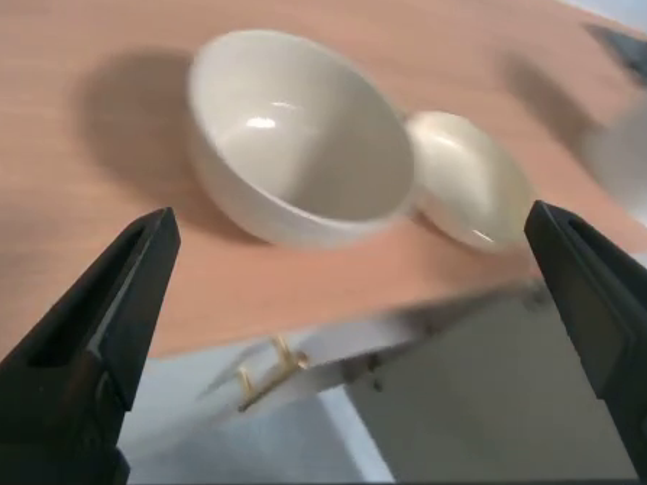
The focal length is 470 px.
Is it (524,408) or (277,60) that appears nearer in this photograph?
(277,60)

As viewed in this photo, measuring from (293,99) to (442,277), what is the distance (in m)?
0.16

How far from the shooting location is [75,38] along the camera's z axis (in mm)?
286

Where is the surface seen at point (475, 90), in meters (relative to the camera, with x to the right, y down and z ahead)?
(0.177, -0.177, 0.544)

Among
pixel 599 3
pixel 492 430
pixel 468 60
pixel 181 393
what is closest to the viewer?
pixel 181 393

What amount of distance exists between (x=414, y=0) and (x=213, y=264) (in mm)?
536

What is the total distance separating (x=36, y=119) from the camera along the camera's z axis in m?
0.24

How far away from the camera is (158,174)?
0.846 ft

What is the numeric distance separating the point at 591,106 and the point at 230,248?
27.65 inches

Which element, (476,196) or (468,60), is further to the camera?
(468,60)

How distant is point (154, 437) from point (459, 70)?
0.58 meters

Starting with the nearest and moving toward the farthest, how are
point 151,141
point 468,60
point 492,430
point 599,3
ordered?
1. point 151,141
2. point 468,60
3. point 492,430
4. point 599,3

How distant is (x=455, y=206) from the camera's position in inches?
14.97

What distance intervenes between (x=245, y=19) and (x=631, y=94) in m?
0.81

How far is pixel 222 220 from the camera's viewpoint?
0.859ft

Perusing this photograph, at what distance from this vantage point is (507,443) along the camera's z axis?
0.72 meters

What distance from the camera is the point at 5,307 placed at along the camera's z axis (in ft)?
0.61

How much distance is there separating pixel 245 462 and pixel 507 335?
596 millimetres

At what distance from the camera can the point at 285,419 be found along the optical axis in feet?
3.40

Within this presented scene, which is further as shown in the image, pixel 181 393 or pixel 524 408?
pixel 524 408

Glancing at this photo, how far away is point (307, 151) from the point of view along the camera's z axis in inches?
11.76

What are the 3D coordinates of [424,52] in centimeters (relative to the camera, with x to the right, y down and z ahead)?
(11.6, -21.7, 53.4)

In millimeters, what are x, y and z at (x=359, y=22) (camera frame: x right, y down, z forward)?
(39, -235, 498)
